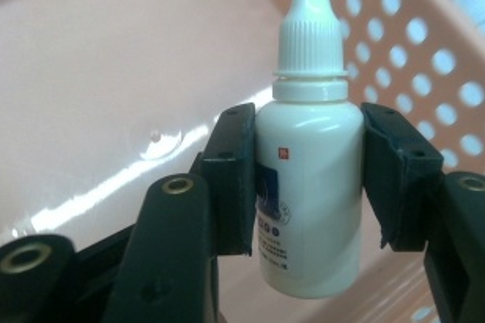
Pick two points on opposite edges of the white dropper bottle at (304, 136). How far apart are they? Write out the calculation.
Physical size ≈ 2.6 cm
Endpoints: (255, 136), (361, 136)
Size in pixels = 361 - 255 = 106 px
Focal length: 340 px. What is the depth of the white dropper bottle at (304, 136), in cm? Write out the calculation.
Depth = focal length · physical size / size in pixels = 340 · 2.6 / 106 = 8.3 cm
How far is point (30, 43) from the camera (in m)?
0.180
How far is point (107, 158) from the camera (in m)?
0.166
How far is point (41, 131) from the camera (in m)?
0.166
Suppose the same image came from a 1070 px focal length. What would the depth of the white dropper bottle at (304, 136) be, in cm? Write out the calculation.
Depth = focal length · physical size / size in pixels = 1070 · 2.6 / 106 = 26.2 cm
